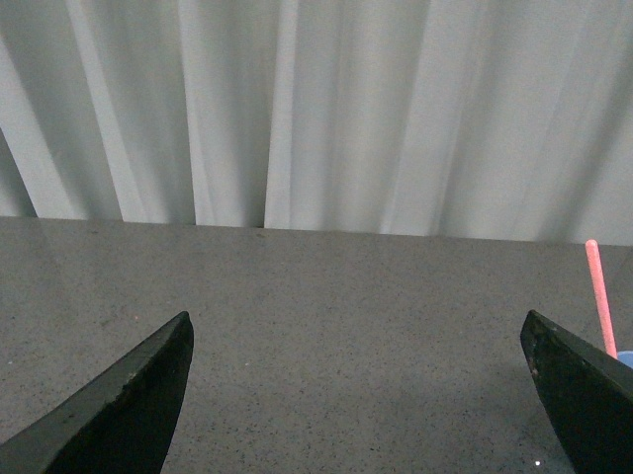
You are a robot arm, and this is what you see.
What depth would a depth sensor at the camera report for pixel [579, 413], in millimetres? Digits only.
80
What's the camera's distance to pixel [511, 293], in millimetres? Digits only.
559
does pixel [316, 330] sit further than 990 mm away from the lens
No
